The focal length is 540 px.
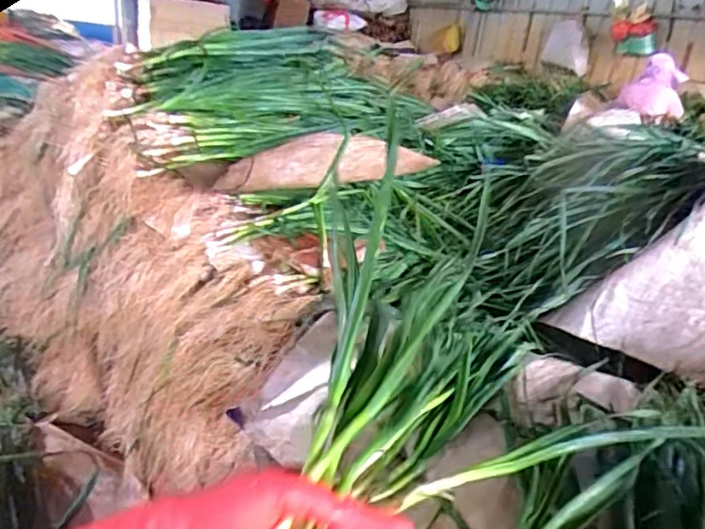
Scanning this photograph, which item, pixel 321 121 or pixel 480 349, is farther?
pixel 321 121

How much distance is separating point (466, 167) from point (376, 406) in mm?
890

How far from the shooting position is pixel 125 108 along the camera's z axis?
0.91 metres

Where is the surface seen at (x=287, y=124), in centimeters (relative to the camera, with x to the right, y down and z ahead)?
(-11.8, -25.3, 98.4)

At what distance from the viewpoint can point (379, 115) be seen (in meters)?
1.10

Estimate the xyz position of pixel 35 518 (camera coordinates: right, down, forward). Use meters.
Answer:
(-0.543, 0.435, 0.930)

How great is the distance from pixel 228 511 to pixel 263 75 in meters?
0.85

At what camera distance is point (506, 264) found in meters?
1.04

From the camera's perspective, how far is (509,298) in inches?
38.44

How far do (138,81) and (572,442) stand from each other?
0.91 m

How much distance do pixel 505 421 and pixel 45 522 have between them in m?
0.81

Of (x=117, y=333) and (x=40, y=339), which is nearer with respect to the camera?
(x=117, y=333)

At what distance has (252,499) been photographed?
35.1 cm

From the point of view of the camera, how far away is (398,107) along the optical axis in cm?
111.0

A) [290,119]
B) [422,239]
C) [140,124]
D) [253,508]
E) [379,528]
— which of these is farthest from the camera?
[422,239]

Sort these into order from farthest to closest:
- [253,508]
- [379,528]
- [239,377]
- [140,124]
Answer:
[140,124] > [239,377] > [379,528] > [253,508]

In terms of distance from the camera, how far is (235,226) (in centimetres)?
87.4

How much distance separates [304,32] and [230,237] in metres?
0.52

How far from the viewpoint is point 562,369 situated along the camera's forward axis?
2.421 feet

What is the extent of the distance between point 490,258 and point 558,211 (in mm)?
149

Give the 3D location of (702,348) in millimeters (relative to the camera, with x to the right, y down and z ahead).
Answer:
(552, 133, 857)

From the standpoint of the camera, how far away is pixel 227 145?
35.63 inches

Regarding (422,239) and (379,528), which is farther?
(422,239)
